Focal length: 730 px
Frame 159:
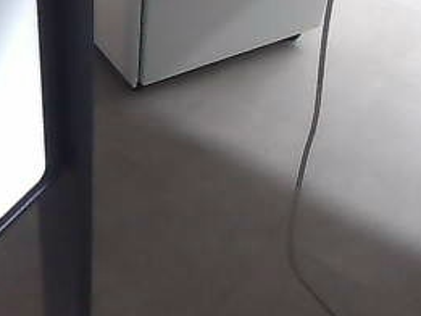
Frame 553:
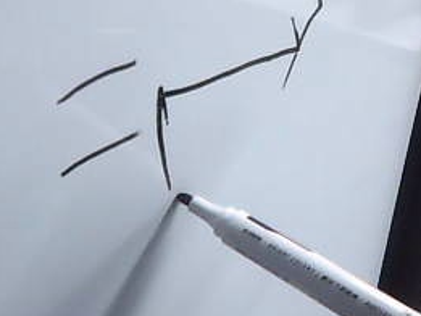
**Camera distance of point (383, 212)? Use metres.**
0.45 meters

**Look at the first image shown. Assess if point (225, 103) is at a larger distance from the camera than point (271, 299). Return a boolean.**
true

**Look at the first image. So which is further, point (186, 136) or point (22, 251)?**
point (186, 136)

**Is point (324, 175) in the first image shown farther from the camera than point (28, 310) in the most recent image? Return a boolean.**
true

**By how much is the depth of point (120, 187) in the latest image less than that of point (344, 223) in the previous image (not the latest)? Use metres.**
1.18 meters

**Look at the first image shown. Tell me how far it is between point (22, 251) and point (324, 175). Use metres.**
0.64 meters

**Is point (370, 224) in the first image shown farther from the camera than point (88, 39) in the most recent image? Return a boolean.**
true

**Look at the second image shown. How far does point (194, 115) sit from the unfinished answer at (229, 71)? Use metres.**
0.02 meters

